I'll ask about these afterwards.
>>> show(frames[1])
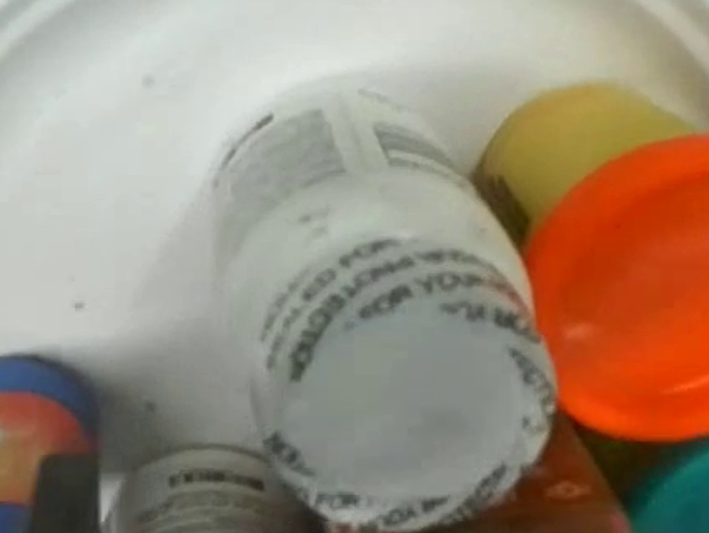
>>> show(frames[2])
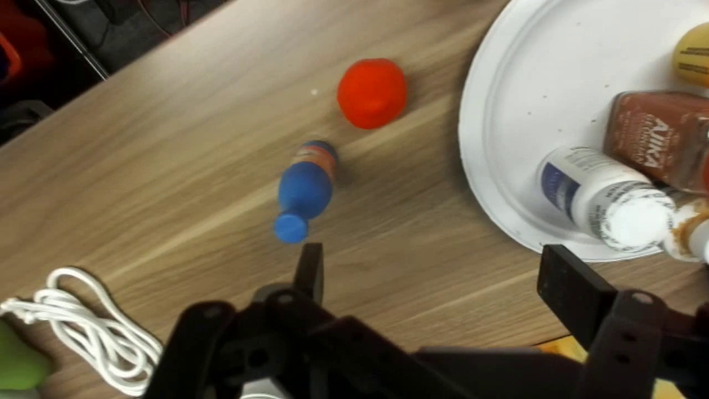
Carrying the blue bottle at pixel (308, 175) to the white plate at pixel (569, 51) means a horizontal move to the right in the frame.
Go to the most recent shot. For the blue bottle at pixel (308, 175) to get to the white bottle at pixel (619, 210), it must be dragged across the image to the right.
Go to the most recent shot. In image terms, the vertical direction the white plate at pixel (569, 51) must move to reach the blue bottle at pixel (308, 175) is down.
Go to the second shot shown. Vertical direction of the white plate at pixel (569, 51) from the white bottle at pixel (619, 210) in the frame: up
